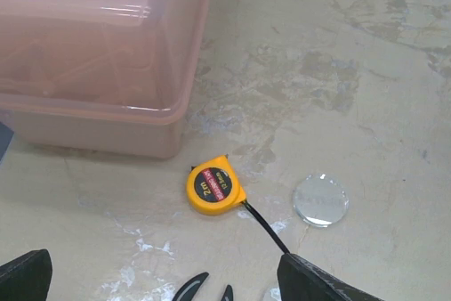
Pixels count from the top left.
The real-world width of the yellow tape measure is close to 0.057 m.
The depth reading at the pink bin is 0.288 m.
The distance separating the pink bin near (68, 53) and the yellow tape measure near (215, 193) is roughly 0.200 m.
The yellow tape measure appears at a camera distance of 0.408 m.
